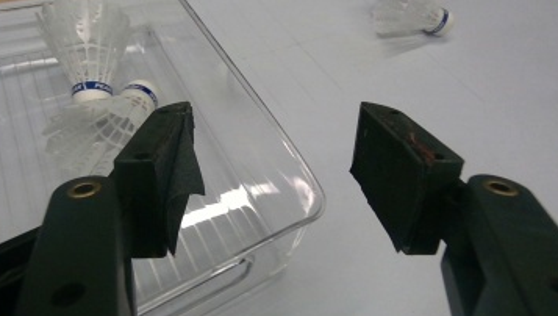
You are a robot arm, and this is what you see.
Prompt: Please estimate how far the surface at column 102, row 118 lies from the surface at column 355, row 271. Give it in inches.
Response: 7.3 in

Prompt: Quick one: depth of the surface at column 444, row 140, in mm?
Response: 287 mm

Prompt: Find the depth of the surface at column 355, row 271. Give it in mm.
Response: 209 mm

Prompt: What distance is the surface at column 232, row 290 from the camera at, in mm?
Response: 189 mm

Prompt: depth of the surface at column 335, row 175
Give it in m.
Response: 0.247 m

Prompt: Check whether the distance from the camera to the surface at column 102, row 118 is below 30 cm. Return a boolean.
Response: true

